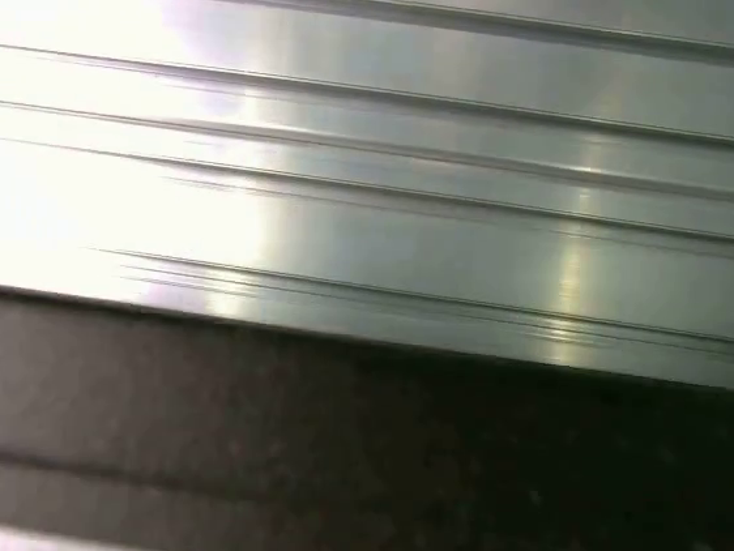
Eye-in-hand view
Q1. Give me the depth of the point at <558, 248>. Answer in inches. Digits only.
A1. 8.4

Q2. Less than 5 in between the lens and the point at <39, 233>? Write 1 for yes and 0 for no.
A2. 0

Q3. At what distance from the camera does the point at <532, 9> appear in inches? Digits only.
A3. 8.4

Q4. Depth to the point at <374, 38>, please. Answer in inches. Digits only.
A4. 8.4

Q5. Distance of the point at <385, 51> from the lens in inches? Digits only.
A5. 8.4

